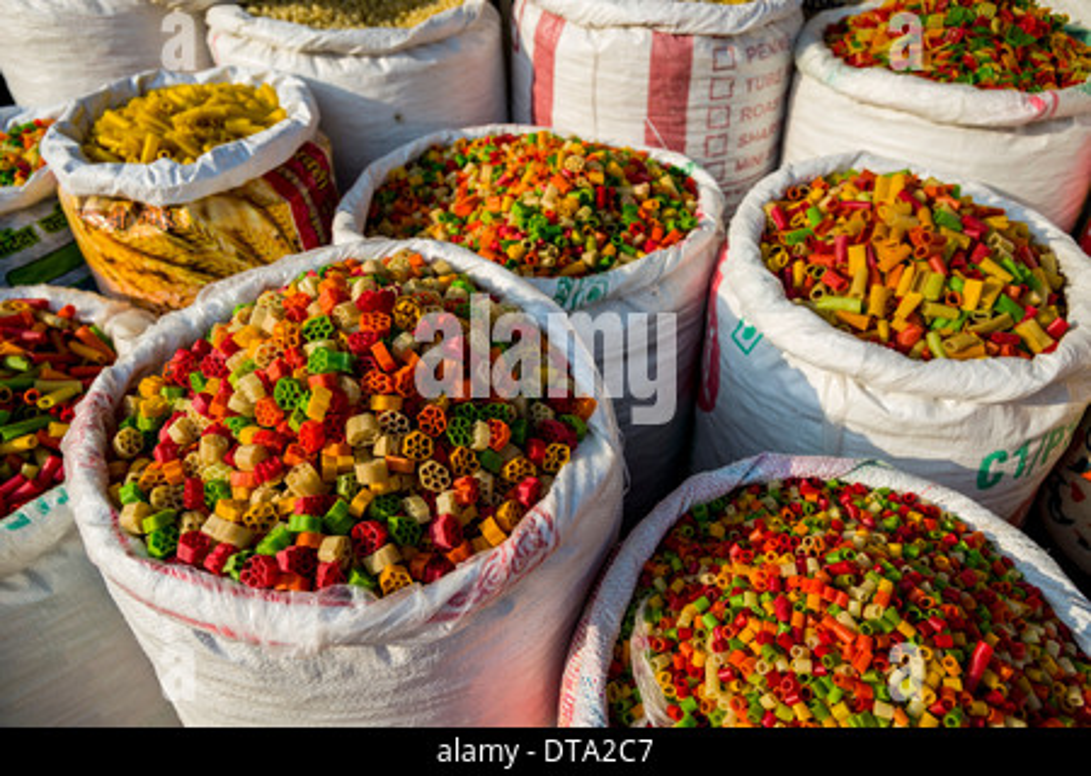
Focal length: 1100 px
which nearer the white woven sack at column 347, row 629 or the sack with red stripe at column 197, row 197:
the white woven sack
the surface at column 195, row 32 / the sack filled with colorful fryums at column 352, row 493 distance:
103.5cm
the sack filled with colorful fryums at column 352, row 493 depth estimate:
95.8cm
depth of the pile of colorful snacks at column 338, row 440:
97.3cm
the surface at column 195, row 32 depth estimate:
168.7cm
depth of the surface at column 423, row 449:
97.8cm
